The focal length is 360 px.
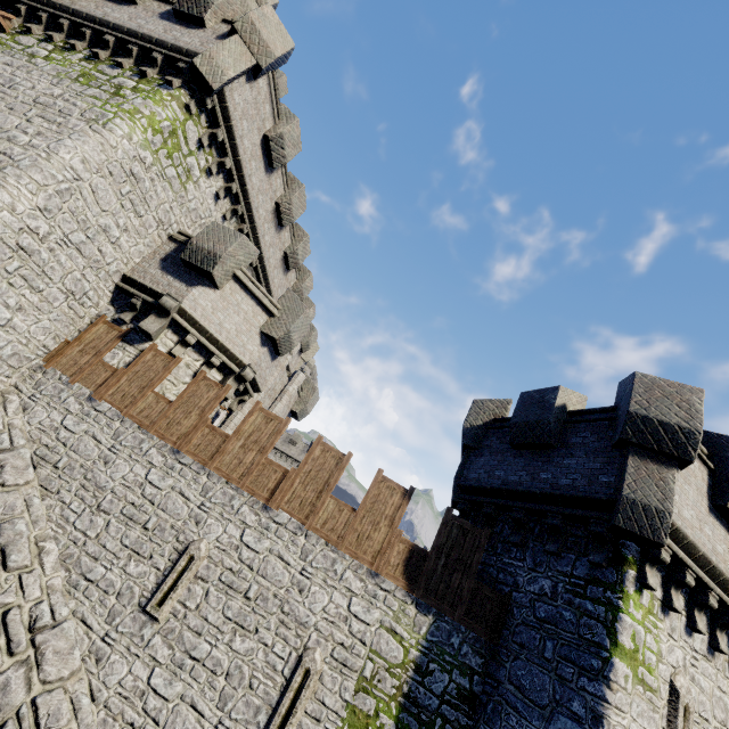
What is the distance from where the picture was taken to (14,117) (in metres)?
9.80

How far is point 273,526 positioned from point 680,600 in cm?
914

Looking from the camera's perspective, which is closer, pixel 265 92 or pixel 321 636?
pixel 321 636

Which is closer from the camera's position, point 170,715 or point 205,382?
point 170,715

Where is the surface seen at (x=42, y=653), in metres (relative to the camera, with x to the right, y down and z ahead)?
(-6.52, 5.85, 7.39)

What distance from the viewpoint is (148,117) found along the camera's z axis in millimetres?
10617

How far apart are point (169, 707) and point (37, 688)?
254 cm

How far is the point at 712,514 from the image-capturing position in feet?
27.2

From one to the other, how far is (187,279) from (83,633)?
9627 millimetres

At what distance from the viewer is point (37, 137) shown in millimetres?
9453

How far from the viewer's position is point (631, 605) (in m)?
6.93

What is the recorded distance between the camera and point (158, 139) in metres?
11.0

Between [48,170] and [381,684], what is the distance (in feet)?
46.8

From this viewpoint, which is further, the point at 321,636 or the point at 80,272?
the point at 80,272

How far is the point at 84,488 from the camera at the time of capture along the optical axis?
9.17m

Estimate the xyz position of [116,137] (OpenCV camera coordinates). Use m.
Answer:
(-6.85, -6.28, 10.08)

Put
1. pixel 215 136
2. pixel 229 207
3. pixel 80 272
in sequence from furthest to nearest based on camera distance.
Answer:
pixel 229 207 > pixel 215 136 > pixel 80 272

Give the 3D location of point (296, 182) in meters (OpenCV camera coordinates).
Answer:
(-3.28, -8.79, 17.64)

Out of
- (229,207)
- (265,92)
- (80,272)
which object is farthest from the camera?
(229,207)

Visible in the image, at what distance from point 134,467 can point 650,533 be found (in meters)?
11.9

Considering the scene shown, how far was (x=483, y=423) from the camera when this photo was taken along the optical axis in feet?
40.9

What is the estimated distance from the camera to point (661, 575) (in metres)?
7.63

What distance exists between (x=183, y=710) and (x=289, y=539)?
3566 mm
